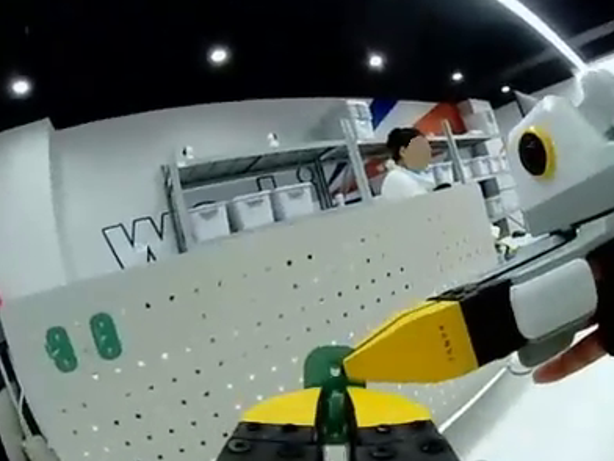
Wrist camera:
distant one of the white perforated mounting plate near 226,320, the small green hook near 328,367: The white perforated mounting plate
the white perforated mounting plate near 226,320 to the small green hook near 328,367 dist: 21.7cm
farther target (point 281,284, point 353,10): Point 353,10
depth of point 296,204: 248.0cm
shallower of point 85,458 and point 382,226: Point 85,458
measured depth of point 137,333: 27.6cm
